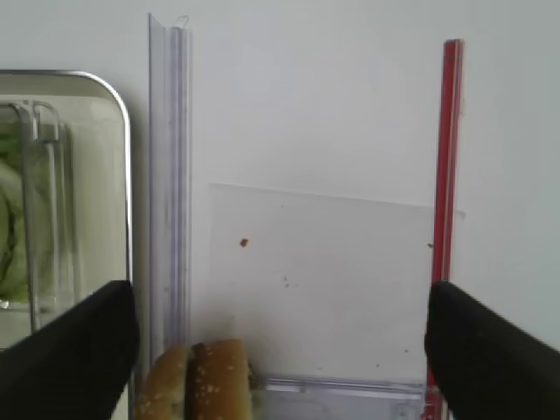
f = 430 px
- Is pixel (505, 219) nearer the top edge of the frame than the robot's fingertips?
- Yes.
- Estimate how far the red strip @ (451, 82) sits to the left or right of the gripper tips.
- Something like 10.1 cm right.
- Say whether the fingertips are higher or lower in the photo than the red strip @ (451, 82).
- In the photo, the fingertips appear lower than the red strip @ (451, 82).
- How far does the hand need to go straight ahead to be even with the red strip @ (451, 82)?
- 16.2 cm ahead.
